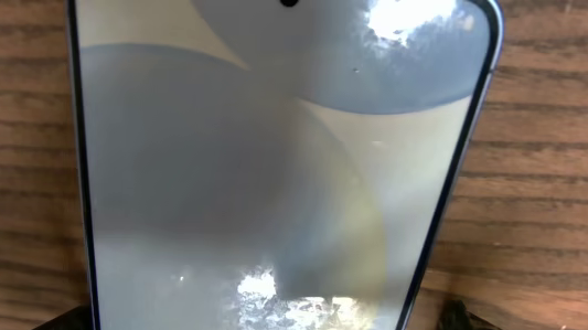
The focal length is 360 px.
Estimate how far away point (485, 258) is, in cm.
9.0
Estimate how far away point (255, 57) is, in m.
0.068
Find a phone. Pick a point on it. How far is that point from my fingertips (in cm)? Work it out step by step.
Where the fingertips would meet: at (272, 326), depth ≈ 9.5 cm
Phone: at (276, 114), depth ≈ 7.2 cm
Forward = object depth - fingertip depth = 7.2 - 9.5 = -2.3 cm
Right of the fingertips ≈ 0.1 cm
Down from the fingertips ≈ -5.1 cm
Straight-line distance = √(forward² + right² + down²) = √((-2.3)² + 0.1² + (-5.1)²) = 5.6 cm
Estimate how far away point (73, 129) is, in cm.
7.6
